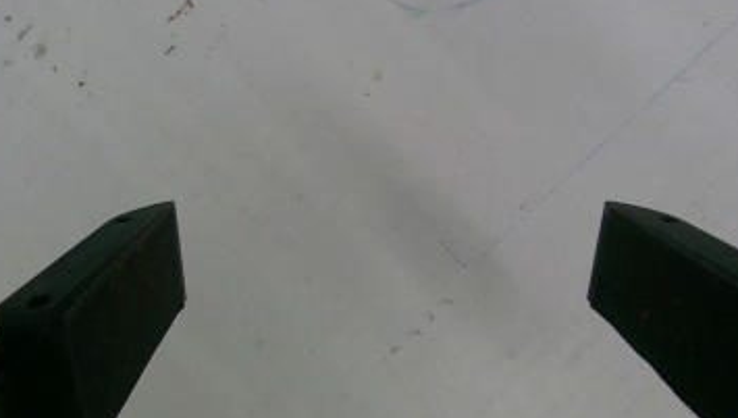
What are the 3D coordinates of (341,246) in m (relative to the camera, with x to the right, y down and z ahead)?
(-0.011, 0.015, 0.186)

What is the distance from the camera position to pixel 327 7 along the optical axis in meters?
0.17

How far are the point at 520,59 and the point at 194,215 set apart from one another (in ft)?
0.48

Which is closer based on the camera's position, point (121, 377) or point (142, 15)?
point (121, 377)

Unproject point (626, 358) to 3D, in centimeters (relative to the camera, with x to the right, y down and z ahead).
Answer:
(10.3, 6.0, 18.8)

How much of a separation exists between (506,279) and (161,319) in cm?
13.8

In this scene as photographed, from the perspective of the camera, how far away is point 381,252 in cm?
18.6

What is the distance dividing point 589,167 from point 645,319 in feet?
0.35

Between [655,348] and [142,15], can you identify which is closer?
[655,348]

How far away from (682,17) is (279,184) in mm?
166

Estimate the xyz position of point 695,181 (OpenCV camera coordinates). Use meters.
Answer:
(0.125, -0.011, 0.179)

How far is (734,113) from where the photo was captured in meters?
0.17

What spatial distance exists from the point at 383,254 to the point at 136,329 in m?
0.12

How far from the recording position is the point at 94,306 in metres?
0.06

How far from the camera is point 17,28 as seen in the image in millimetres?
179

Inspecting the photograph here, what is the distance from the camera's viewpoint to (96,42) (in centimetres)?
17.9

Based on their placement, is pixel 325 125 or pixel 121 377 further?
pixel 325 125

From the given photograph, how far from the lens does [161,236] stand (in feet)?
0.28

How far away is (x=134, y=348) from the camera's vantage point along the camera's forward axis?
0.08 metres

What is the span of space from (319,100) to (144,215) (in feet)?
0.35

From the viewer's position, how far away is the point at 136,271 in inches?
2.96
